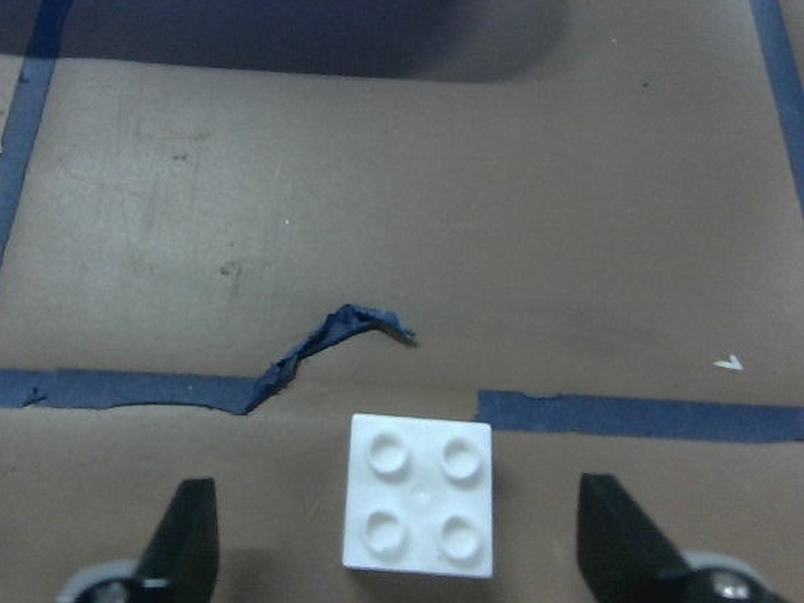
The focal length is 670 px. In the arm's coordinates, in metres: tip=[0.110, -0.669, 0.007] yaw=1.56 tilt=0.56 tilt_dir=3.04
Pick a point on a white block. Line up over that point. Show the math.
White block: pixel (420, 473)
Spot straight below the gripper: (394, 499)
Error right in the image ≈ 0.005 m
Error up in the image ≈ 0.003 m
Image right, in the arm's axes = (cos(yaw), sin(yaw)) = (cos(1.56), sin(1.56)) = (0.011, 1.000)
Image up, in the arm's axes = (-sin(yaw), cos(yaw)) = (-1.000, 0.011)
Move = error right × image right + error up × image up = 0.005 × (0.011, 1.000) + 0.003 × (-1.000, 0.011) = (-0.003, 0.005) m
Goal = tip + move = (0.110, -0.669) + (-0.003, 0.005) = (0.107, -0.664) m
Length of the move = √((-0.003)² + 0.005²) = 0.006 m
Lined up before moving (within 0.02 m)? 0.006 < 0.02, so yes
